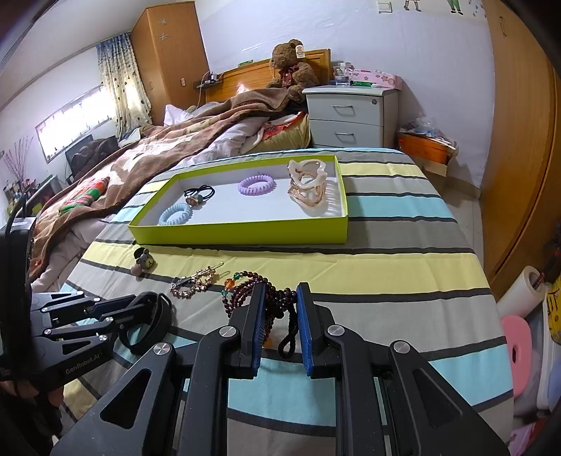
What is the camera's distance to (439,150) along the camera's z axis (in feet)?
2.71

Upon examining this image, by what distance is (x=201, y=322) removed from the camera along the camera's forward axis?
0.542 ft

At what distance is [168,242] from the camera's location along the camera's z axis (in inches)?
9.65

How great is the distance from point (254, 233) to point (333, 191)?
130 mm

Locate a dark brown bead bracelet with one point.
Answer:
(245, 291)

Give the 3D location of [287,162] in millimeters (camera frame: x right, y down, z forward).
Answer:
(12, -110, 310)

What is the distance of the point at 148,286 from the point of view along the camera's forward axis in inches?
8.02

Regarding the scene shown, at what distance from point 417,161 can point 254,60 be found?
1.53 meters

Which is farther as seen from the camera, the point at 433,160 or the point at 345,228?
the point at 433,160

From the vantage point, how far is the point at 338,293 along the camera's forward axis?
16.7 centimetres

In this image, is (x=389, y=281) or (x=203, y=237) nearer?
(x=389, y=281)

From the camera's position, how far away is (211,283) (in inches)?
7.72

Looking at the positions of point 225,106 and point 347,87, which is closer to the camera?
point 347,87

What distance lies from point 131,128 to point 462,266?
3.04 m

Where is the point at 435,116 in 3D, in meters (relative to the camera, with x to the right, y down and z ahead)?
(0.908, -0.693, 0.860)

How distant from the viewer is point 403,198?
0.24m

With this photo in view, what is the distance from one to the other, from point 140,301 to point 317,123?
1.07 metres

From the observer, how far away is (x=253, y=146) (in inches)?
34.01
